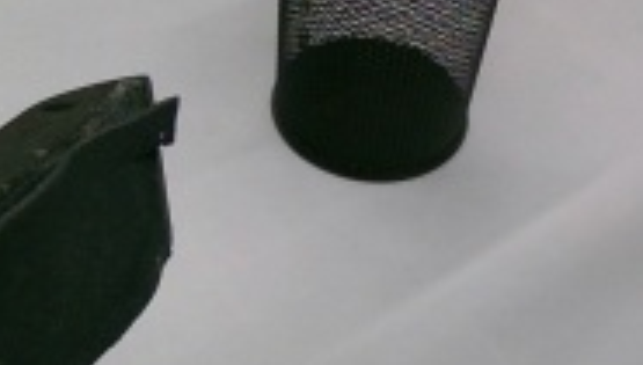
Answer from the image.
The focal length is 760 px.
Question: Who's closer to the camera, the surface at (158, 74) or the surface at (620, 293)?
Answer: the surface at (620, 293)

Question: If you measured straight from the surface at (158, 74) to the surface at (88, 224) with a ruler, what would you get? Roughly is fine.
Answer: roughly 0.26 m

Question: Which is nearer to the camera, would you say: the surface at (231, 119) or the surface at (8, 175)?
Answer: the surface at (8, 175)

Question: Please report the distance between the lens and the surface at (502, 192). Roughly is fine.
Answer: roughly 0.30 m

